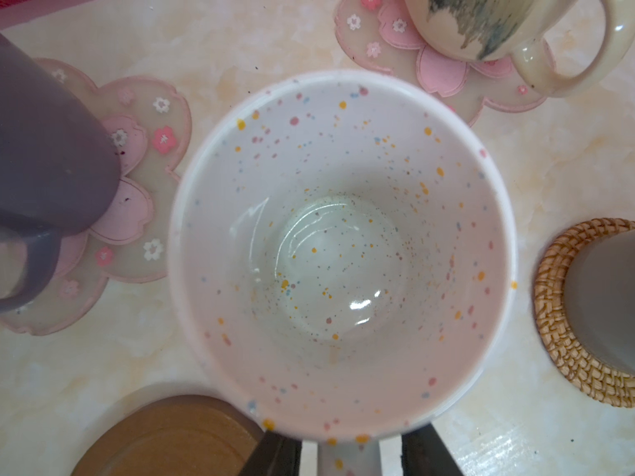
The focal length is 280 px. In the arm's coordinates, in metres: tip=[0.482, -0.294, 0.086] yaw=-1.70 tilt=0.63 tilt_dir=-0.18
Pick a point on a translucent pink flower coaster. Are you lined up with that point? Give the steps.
Translucent pink flower coaster: at (380, 40)
Going straight down, the gripper lands at: (342, 359)
Error right in the picture ≈ 0.026 m
Error up in the picture ≈ 0.196 m
Picture right, in the arm's axes = (cos(yaw), sin(yaw)) = (cos(-1.70), sin(-1.70)) = (-0.129, -0.992)
Picture up, in the arm's axes = (-sin(yaw), cos(yaw)) = (0.992, -0.129)
Move = error right × picture right + error up × picture up = 0.026 × (-0.129, -0.992) + 0.196 × (0.992, -0.129) = (0.191, -0.051) m
Target = tip + move = (0.482, -0.294) + (0.191, -0.051) = (0.673, -0.345) m
Length of the move = √(0.191² + (-0.051)²) = 0.198 m
Lined up (within 0.02 m)? 0.198 ≥ 0.02, so no
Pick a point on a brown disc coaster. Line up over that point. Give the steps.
Brown disc coaster: at (177, 451)
Going straight down, the gripper lands at: (342, 359)
Error right in the picture ≈ -0.086 m
Error up in the picture ≈ -0.039 m
Picture right, in the arm's axes = (cos(yaw), sin(yaw)) = (cos(-1.70), sin(-1.70)) = (-0.129, -0.992)
Picture up, in the arm's axes = (-sin(yaw), cos(yaw)) = (0.992, -0.129)
Move = error right × picture right + error up × picture up = -0.086 × (-0.129, -0.992) + (-0.039) × (0.992, -0.129) = (-0.028, 0.090) m
Target = tip + move = (0.482, -0.294) + (-0.028, 0.090) = (0.454, -0.204) m
Length of the move = √((-0.028)² + 0.090²) = 0.094 m
Lined up already (within 0.02 m)? 0.094 ≥ 0.02, so no
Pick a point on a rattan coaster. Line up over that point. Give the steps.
Rattan coaster: at (608, 384)
Going straight down, the gripper lands at: (342, 359)
Error right in the picture ≈ 0.159 m
Error up in the picture ≈ -0.016 m
Picture right, in the arm's axes = (cos(yaw), sin(yaw)) = (cos(-1.70), sin(-1.70)) = (-0.129, -0.992)
Picture up, in the arm's axes = (-sin(yaw), cos(yaw)) = (0.992, -0.129)
Move = error right × picture right + error up × picture up = 0.159 × (-0.129, -0.992) + (-0.016) × (0.992, -0.129) = (-0.036, -0.156) m
Target = tip + move = (0.482, -0.294) + (-0.036, -0.156) = (0.446, -0.450) m
Length of the move = √((-0.036)² + (-0.156)²) = 0.160 m
Lined up already (within 0.02 m)? 0.160 ≥ 0.02, so no
